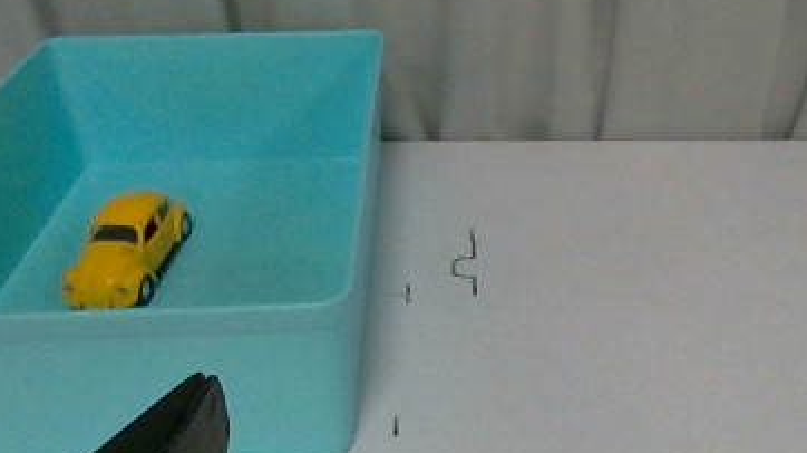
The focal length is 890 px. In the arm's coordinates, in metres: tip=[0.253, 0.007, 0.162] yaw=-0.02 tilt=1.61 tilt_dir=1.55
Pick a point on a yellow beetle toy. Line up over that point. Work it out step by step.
Yellow beetle toy: pixel (128, 253)
Where the gripper would land: below the picture
Gap right in the picture ≈ -0.202 m
Gap up in the picture ≈ 0.338 m
Picture right, in the arm's axes = (cos(yaw), sin(yaw)) = (cos(-0.02), sin(-0.02)) = (1.000, -0.020)
Picture up, in the arm's axes = (-sin(yaw), cos(yaw)) = (0.020, 1.000)
Move = gap right * picture right + gap up * picture up = -0.202 * (1.000, -0.020) + 0.338 * (0.020, 1.000) = (-0.195, 0.342) m
Target = tip + move = (0.253, 0.007) + (-0.195, 0.342) = (0.058, 0.349) m
Distance to move = sqrt((-0.195)^2 + 0.342^2) = 0.394 m
Already lined up (within 0.02 m)? 0.394 >= 0.02, so no
